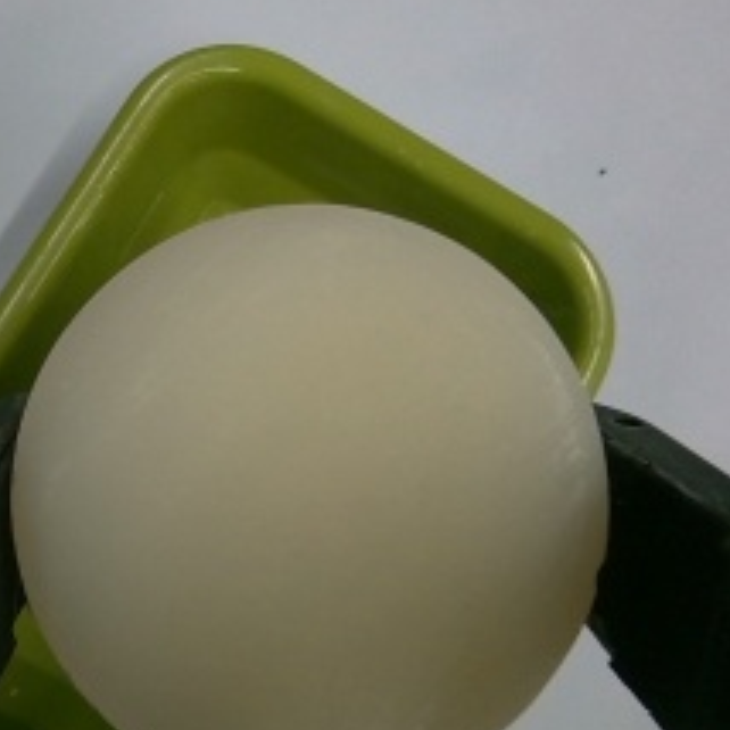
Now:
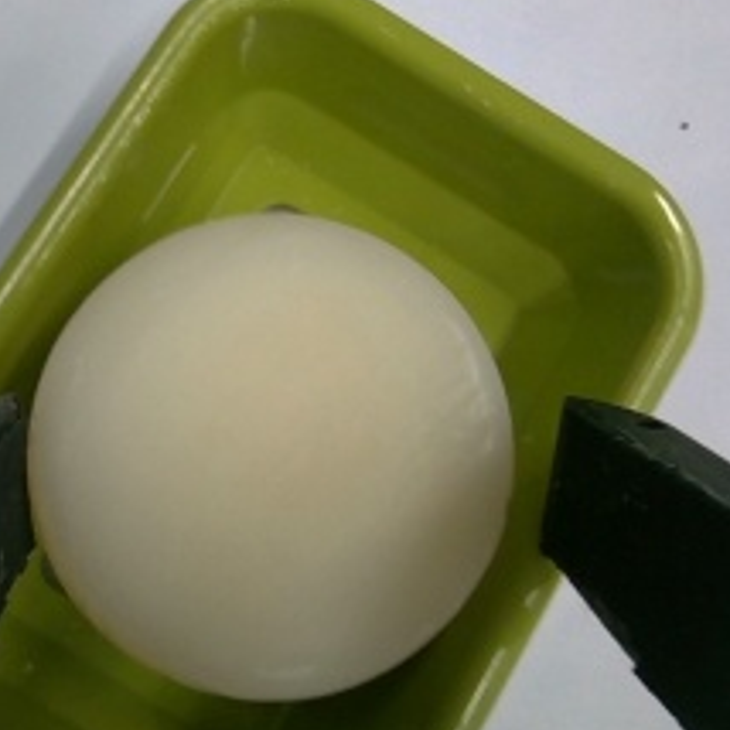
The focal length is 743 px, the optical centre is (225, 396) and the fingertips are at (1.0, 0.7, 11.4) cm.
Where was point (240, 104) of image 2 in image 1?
[199, 161]
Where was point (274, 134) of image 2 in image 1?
[229, 188]
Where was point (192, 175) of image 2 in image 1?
[158, 224]
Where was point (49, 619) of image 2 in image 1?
[33, 645]
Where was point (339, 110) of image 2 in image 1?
[289, 168]
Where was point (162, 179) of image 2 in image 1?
[132, 228]
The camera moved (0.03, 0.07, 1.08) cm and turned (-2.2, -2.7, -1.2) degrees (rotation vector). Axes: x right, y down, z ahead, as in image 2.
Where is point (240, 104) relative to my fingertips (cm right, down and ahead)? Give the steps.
Same point in image 1: (199, 161)
Lens distortion: small, but there's too little parallax to triangulate reliably
Estimated depth: about 13.0 cm
Right of the camera = (x - centre x) * depth / focal length = (240 - 225) * 13.0 / 743 = 0.3 cm
Down from the camera = (y - centre y) * depth / focal length = (104 - 396) * 13.0 / 743 = -5.1 cm
From the fingertips = (right, down, depth) - fingertips = (0.3, -5.1, 13.0) - (1.0, 0.7, 11.4) = (-0.7, -5.8, 1.6) cm
Between the fingers? no
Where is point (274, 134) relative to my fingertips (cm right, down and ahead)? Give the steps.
Same point in image 1: (229, 188)
Lens distortion: small
With the camera's turn undone = (229, 188) rotated by (2.2, 2.7, 1.2) degrees = (269, 157)
Parallax in y = 157 - 134 = 23 px
Pixels from centre = 157 - 396 = -239 px
Depth = (focal length * move down - pixels from centre * move ahead) / parallax = (743 * 0.07 - (-239) * 1.08) / 23 = (52.01 - (-258.12)) / 23 = 310.13 / 23 = 13.5 cm
Right of the camera = (x - centre x) * depth / focal length = (274 - 225) * 13.5 / 743 = 0.9 cm
Down from the camera = (y - centre y) * depth / focal length = (134 - 396) * 13.5 / 743 = -4.8 cm
From the fingertips = (right, down, depth) - fingertips = (0.9, -4.8, 13.5) - (1.0, 0.7, 11.4) = (-0.1, -5.5, 2.1) cm
Between the fingers? no
